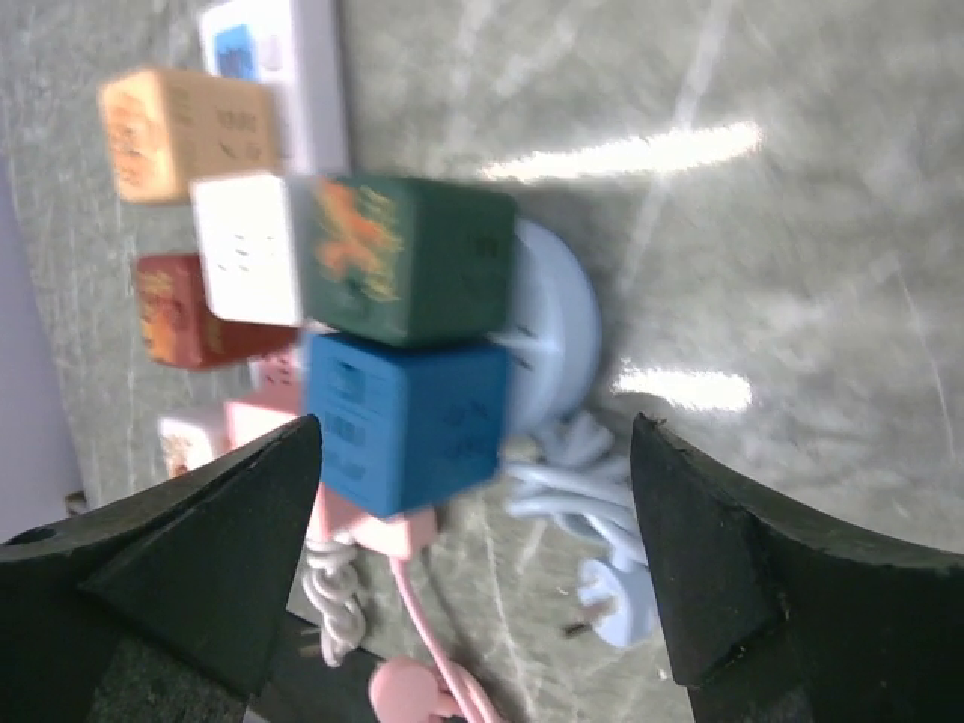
Question: Which way, right or left in the image, would the glossy blue plastic cube socket at (413, 420) be shoved if the white cube socket at (256, 219) were pushed straight into it?
Answer: right

Question: If this photo were mirrored left-to-right, would the white cube socket at (256, 219) then appear to the right of the dark-green dragon-printed cube plug?
Answer: yes

Question: If the image is revealed gradually from the bottom up, which of the glossy blue plastic cube socket at (413, 420) or the dark-green dragon-printed cube plug appears last?
Answer: the dark-green dragon-printed cube plug

